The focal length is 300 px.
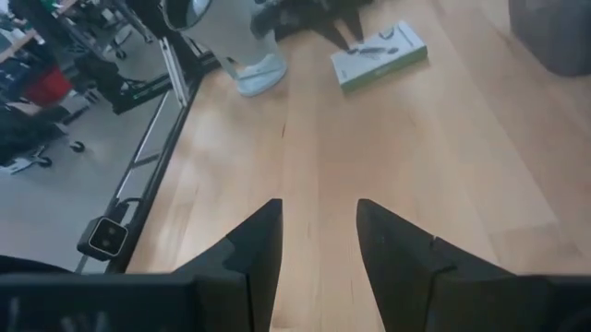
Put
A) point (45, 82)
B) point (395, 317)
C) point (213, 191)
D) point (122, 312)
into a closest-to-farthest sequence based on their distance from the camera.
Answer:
point (122, 312), point (395, 317), point (213, 191), point (45, 82)

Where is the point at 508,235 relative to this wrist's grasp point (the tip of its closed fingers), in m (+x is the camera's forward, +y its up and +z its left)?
(0.110, -0.033, -0.146)

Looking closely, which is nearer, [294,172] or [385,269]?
[385,269]

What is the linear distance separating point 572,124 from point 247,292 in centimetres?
31.2

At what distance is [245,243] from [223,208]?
32.0 cm

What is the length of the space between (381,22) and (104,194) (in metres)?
2.651

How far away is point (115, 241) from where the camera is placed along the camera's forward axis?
1.319 ft

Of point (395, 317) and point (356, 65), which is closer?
point (395, 317)

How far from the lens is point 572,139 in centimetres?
24.0

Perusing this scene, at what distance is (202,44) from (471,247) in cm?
42.8

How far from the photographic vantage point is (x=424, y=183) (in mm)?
276

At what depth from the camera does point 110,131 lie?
3299mm

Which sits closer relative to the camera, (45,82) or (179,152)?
(179,152)

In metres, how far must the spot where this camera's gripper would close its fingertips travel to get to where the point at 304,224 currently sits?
0.204

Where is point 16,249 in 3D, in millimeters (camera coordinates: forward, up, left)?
(2560, -724, 2402)

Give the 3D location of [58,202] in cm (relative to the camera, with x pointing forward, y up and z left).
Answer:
(277.2, -34.6, 220.9)

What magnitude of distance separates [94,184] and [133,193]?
264.4 cm

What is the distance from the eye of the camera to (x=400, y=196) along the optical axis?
0.914 ft

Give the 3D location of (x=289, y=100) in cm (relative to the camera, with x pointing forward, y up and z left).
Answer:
(46.3, 9.9, 0.9)

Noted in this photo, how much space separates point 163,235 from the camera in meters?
0.402

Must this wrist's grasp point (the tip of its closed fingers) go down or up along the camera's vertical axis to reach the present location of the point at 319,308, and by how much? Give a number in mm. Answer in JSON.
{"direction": "down", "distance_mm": 100}

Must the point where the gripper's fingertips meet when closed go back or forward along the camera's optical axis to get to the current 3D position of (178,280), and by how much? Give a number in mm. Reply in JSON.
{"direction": "back", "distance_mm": 74}

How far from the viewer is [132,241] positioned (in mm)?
418

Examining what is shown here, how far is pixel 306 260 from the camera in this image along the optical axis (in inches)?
11.11

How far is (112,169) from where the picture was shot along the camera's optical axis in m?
2.682

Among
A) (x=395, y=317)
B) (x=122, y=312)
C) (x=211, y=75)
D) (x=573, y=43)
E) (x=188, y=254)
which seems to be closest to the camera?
(x=122, y=312)

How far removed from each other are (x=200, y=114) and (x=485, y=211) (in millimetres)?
489
